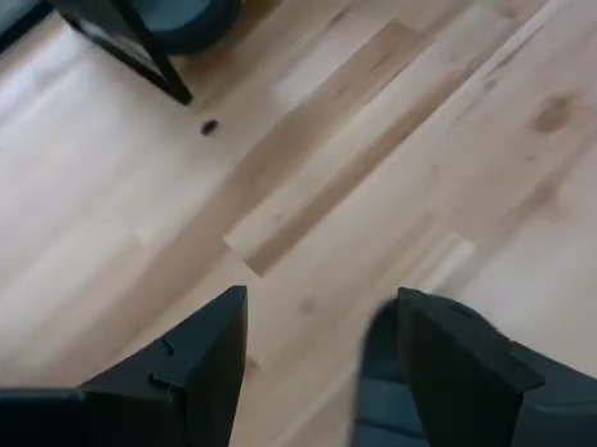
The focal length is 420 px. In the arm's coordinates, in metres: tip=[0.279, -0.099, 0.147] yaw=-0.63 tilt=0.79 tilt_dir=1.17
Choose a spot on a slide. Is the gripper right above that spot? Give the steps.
Slide: at (383, 394)
Spot straight below the gripper: (365, 370)
Error right in the picture ≈ 0.009 m
Error up in the picture ≈ -0.014 m
Picture right, in the arm's axes = (cos(yaw), sin(yaw)) = (cos(-0.63), sin(-0.63)) = (0.808, -0.589)
Picture up, in the arm's axes = (-sin(yaw), cos(yaw)) = (0.589, 0.808)
Move = error right × picture right + error up × picture up = 0.009 × (0.808, -0.589) + (-0.014) × (0.589, 0.808) = (-0.001, -0.017) m
Goal = tip + move = (0.279, -0.099) + (-0.001, -0.017) = (0.278, -0.116) m
Length of the move = √((-0.001)² + (-0.017)²) = 0.017 m
Lined up (within 0.02 m)? 0.017 < 0.02, so yes
